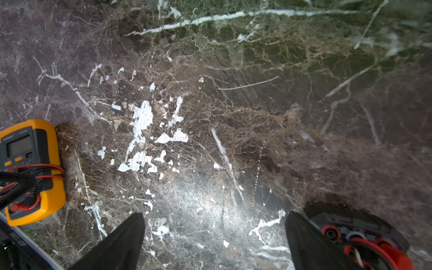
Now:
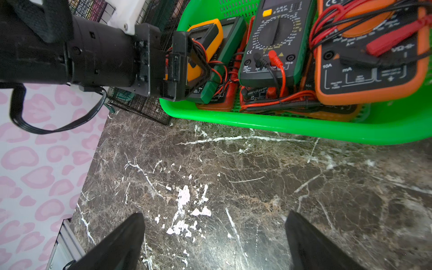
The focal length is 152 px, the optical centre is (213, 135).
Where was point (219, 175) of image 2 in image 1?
[201, 80]
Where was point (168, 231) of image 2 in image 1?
[120, 168]
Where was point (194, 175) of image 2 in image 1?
[159, 84]
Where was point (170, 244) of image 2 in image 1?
[124, 185]
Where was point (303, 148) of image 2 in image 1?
[352, 25]
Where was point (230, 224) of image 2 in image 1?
[219, 150]
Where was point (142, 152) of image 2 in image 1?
[65, 53]
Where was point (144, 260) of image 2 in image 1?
[87, 209]
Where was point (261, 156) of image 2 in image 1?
[277, 43]
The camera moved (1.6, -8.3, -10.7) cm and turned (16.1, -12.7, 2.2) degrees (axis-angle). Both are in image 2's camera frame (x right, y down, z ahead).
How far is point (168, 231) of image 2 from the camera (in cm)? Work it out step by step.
Same point in image 1: (120, 168)
Lens distortion: small, but non-square pixels can throw off triangulation
Depth by eye ≈ 33.1 cm
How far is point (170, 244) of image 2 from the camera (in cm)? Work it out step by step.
Same point in image 1: (124, 185)
Lens distortion: small, but non-square pixels can throw off triangulation
Depth by eye ≈ 32.0 cm
